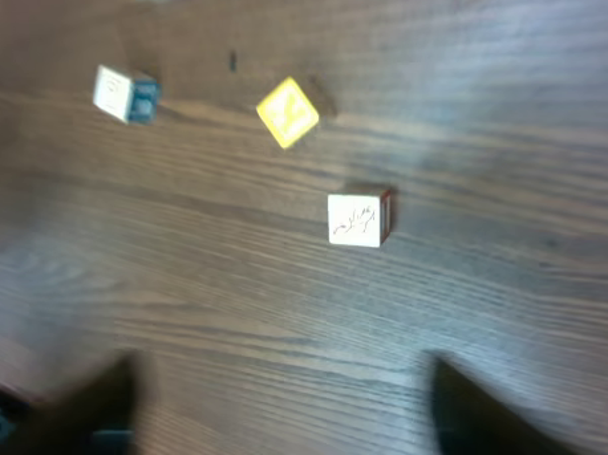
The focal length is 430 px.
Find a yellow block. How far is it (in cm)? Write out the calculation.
Pixel: (288, 114)
Edge pixels: (271, 93), (304, 134)
Size in pixels = sqrt((304 - 271)^2 + (134 - 93)^2) = 53 px
Physical size ≈ 3.1 cm
Depth = focal length * physical size / size in pixels = 430 * 3.1 / 53 = 25.2 cm
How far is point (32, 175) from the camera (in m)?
0.412
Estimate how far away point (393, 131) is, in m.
0.257
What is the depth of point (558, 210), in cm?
22.9
